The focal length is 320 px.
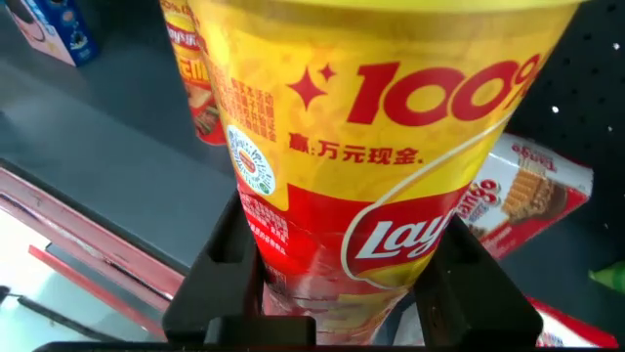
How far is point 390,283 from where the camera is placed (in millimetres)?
81

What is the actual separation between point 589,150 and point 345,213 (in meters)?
0.43

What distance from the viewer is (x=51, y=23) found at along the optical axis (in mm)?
462

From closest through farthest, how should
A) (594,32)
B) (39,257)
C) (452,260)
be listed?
(452,260) → (594,32) → (39,257)

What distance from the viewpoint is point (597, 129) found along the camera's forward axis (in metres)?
0.34

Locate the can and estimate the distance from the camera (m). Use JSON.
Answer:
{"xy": [371, 147], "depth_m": 0.050}

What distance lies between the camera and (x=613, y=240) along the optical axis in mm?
410

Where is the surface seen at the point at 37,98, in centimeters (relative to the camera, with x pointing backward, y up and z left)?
(-48.6, 11.7, 41.9)

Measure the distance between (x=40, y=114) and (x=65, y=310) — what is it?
101.3 cm

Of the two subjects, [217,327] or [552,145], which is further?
[552,145]

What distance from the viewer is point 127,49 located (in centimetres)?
57.4

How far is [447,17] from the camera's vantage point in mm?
38

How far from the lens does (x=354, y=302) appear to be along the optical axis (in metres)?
0.09

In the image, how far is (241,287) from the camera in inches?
2.93

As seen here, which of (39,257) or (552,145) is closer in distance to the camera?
(552,145)

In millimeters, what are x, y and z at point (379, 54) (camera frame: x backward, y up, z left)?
(-41, 15, -9)

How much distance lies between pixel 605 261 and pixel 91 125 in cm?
71.4

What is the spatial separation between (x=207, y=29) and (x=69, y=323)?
1474mm
